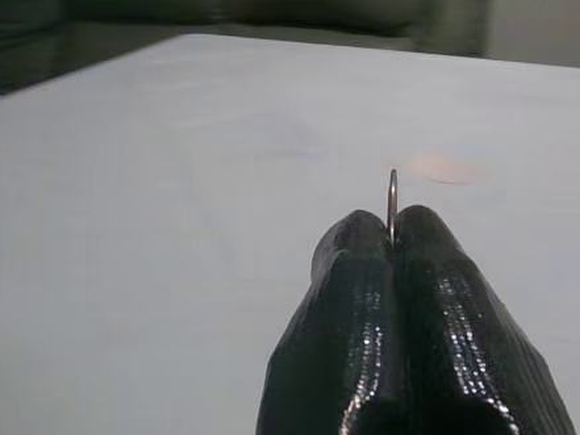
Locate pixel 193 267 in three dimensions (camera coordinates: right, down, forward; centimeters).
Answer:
(-4.4, 2.3, 25.1)

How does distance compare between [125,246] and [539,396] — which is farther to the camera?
[125,246]

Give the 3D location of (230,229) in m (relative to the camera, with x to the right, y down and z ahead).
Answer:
(-0.030, 0.006, 0.282)

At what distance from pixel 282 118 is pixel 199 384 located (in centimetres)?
28.8

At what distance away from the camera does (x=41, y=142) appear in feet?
1.27

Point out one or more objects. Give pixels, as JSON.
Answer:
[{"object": "thin wire hook", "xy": [393, 201]}]

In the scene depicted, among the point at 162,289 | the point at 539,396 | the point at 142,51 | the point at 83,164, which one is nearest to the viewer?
the point at 539,396

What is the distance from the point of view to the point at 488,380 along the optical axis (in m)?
0.06

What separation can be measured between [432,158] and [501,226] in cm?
9.6

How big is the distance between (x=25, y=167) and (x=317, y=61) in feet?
1.51

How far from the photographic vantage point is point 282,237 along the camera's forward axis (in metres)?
0.27

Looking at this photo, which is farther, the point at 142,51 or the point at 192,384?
the point at 142,51

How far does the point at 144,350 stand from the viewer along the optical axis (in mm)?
204

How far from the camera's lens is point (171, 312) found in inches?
8.78

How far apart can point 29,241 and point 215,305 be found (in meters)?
0.11

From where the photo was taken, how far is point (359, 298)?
66 mm

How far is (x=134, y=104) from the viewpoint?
466 millimetres

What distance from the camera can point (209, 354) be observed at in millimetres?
201
